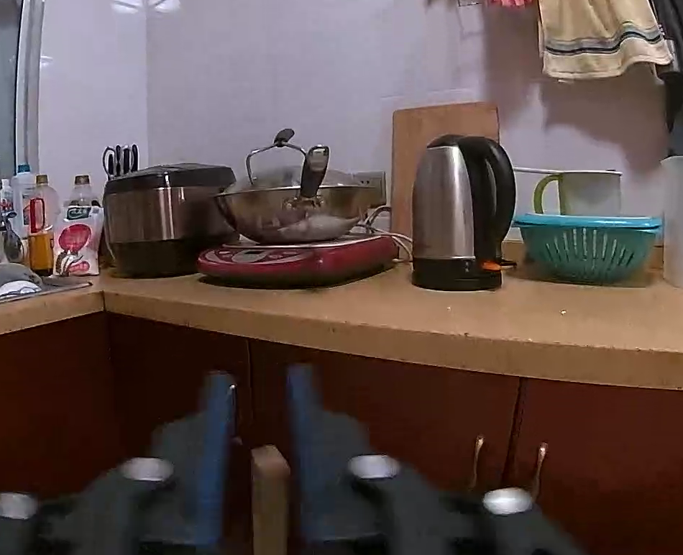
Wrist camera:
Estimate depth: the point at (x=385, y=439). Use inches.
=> 20.4 inches
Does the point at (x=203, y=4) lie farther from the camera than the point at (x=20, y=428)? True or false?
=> true
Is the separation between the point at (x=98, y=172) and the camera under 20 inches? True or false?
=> false
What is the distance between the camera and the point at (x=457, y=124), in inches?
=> 37.3 inches
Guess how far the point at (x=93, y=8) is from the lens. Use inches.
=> 47.2 inches
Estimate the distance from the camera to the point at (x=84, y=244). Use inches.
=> 38.2 inches
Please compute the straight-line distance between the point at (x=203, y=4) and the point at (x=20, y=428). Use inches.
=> 55.4 inches
